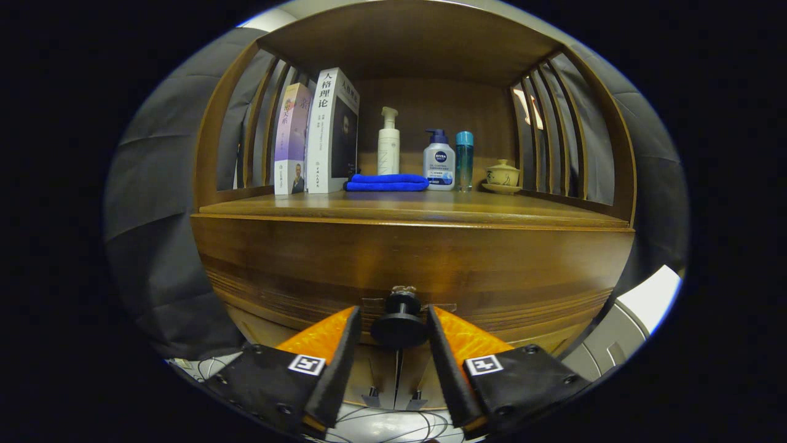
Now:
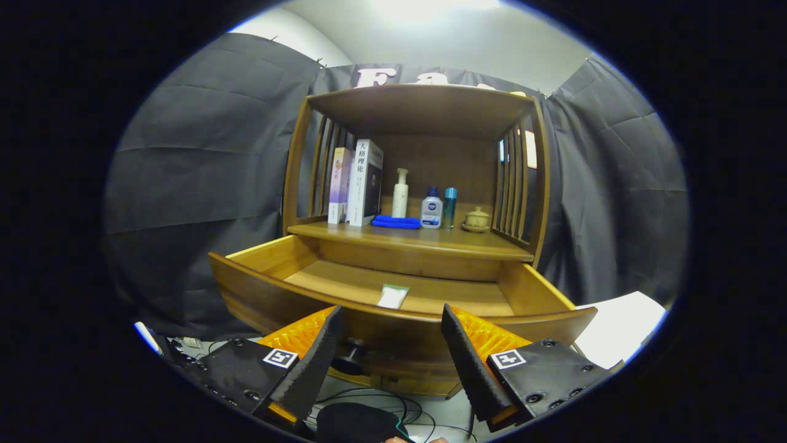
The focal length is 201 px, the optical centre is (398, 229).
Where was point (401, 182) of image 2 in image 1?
[388, 126]
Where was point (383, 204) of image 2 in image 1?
[363, 164]
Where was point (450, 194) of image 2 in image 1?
[464, 140]
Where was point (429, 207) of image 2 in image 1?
[436, 158]
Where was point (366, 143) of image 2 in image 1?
[333, 72]
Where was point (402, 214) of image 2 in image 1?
[394, 170]
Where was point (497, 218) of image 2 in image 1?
[525, 177]
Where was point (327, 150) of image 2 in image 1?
[275, 95]
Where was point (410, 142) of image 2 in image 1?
[394, 84]
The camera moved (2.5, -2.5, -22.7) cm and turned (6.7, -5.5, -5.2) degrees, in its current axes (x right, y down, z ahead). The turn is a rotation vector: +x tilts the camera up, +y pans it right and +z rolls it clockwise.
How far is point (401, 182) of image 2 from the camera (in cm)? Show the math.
Match in image 1: (388, 126)
Lens distortion: too large to triangulate
Estimated depth ≈ 60.9 cm
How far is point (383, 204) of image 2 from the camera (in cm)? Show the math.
Match in image 1: (363, 164)
Lens distortion: too large to triangulate
Estimated depth ≈ 71.3 cm
